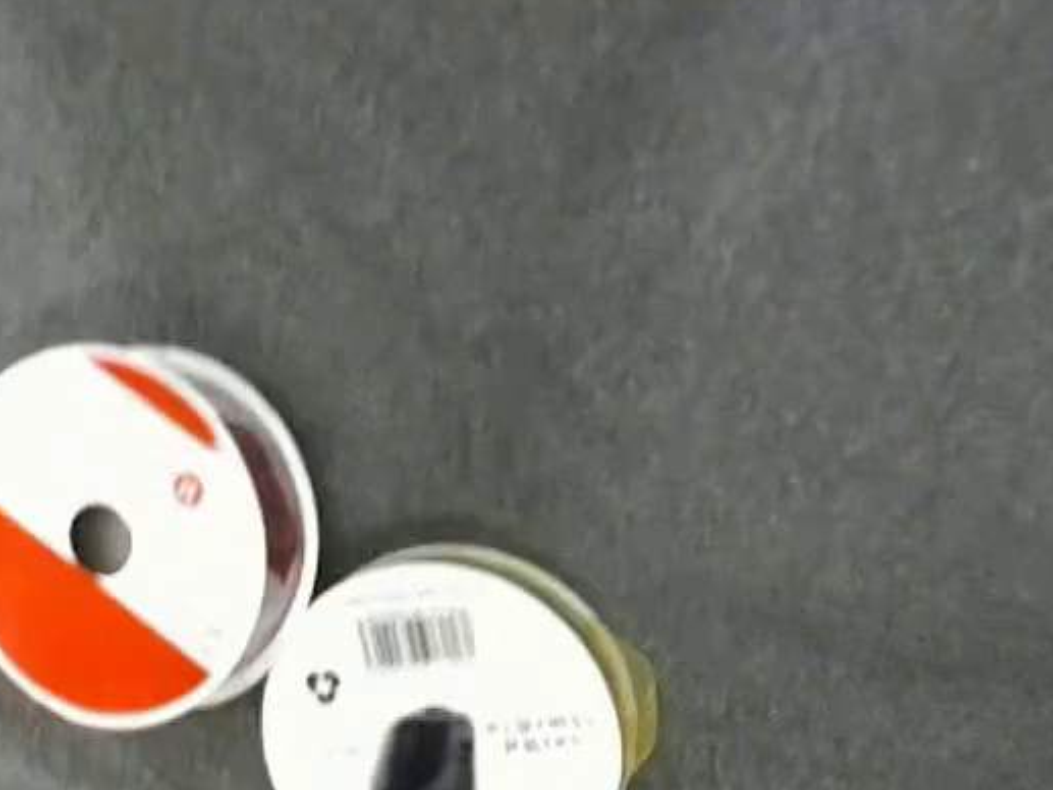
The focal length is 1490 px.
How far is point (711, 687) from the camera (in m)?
0.405
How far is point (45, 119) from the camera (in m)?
0.391
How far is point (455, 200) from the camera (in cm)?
37.9
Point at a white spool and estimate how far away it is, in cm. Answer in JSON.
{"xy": [530, 760], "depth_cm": 39.7}
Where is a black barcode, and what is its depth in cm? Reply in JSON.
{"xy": [414, 638], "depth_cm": 39.3}
